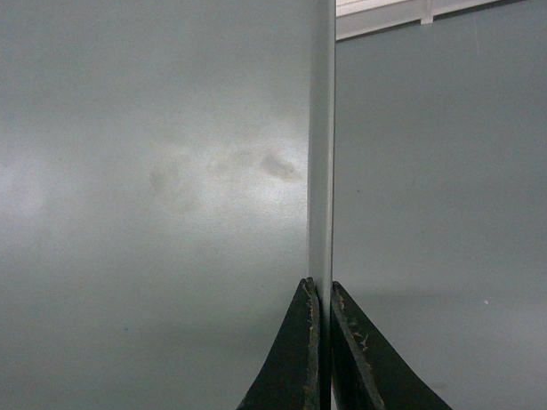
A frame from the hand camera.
Q1. Tell me the distance between the camera and point 212,196. Answer in mm. Answer in a sentence.
A1. I'd say 120 mm.

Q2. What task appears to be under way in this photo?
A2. The gripper is positioned over a grey surface with a raised strip, but the exact task is unclear.

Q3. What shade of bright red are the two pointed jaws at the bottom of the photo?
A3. They are black, not red.

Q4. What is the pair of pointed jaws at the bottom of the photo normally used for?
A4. Grasping and holding objects.

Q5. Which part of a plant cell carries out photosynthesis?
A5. The chloroplast.

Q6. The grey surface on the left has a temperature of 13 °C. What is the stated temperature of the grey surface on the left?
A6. 13 °C.

